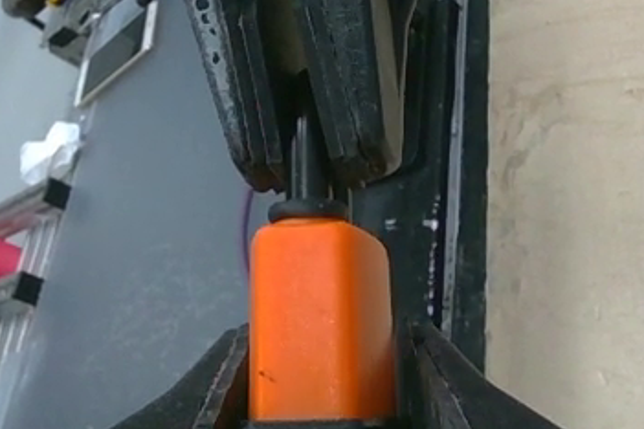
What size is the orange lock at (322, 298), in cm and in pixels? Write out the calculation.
Physical size: about 2.7 cm
Endpoints: (322, 219), (322, 418)
Apparent size = 418 - 219 = 199 px
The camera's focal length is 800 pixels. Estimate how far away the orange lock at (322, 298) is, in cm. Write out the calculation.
Distance from the camera = focal length * physical size / apparent size = 800 * 2.7 / 199 = 10.9 cm
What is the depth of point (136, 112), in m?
0.835
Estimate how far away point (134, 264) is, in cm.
70.0
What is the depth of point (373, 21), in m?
0.109
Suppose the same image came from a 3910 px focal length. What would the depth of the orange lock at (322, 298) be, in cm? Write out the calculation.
Distance from the camera = focal length * physical size / apparent size = 3910 * 2.7 / 199 = 53.1 cm
